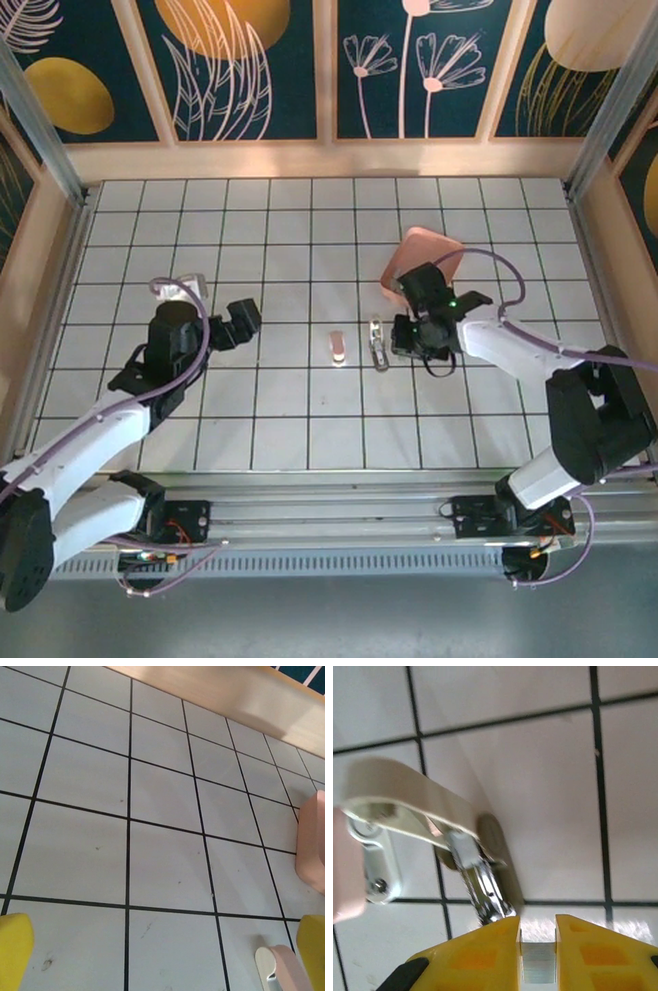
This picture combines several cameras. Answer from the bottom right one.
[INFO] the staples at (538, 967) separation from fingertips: 1.4 centimeters
